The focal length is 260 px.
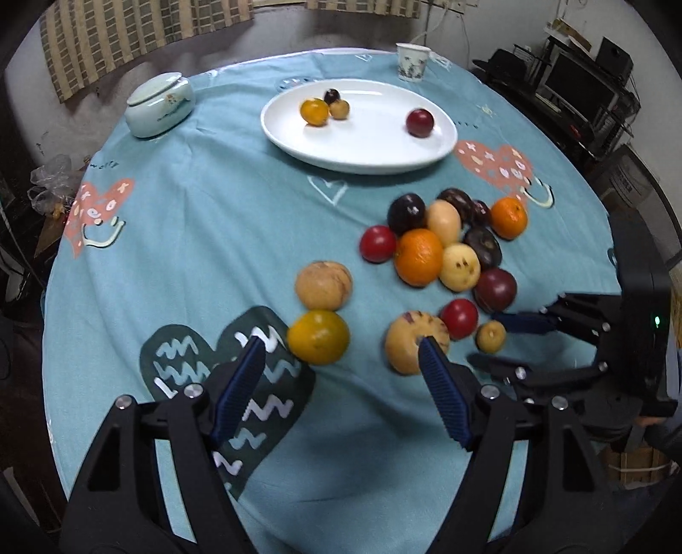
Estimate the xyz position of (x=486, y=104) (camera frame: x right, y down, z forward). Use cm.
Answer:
(30.3, -34.6, 39.9)

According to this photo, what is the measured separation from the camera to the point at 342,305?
203mm

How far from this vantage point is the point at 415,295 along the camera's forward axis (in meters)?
0.210

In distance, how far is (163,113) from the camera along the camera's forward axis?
28.9 centimetres

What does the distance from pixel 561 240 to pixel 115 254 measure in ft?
1.771

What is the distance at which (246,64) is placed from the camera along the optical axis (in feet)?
1.485

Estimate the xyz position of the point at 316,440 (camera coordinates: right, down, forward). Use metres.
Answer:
(-0.017, 0.117, 0.152)

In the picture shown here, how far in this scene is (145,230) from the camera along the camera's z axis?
0.737ft

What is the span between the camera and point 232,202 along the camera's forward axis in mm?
247

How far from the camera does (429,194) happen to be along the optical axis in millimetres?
264

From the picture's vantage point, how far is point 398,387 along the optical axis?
0.173 metres

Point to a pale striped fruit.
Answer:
(416,341)

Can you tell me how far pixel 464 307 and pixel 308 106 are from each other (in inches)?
11.57

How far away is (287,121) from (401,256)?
24.9cm

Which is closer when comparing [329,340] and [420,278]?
[329,340]

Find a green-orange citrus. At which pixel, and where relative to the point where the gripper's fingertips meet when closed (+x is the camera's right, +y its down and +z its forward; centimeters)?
(318, 337), offset (-1.4, 0.7, 3.1)

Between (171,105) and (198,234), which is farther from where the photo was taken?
(171,105)

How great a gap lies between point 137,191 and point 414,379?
0.374 m

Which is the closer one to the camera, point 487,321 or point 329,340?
point 329,340
